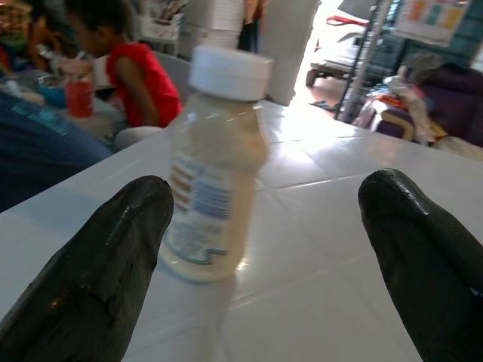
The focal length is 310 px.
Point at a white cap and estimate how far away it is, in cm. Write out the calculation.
Location: (223, 73)
Opposite edges: (192, 68), (268, 80)
Size in pixels = √((268 - 192)² + (80 - 68)²) = 77 px
Actual size ≈ 3.9 cm
Depth = focal length · actual size / size in pixels = 310 · 3.9 / 77 = 15.7 cm
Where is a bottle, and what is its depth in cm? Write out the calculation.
Location: (220, 151)
Opposite edges: (172, 161), (259, 168)
Size in pixels = √((259 - 172)² + (168 - 161)²) = 87 px
Actual size ≈ 4.9 cm
Depth = focal length · actual size / size in pixels = 310 · 4.9 / 87 = 17.5 cm
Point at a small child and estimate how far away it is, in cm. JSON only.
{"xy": [99, 22], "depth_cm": 87.8}
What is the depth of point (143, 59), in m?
0.926
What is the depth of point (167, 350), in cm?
15.5
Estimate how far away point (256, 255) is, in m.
0.231
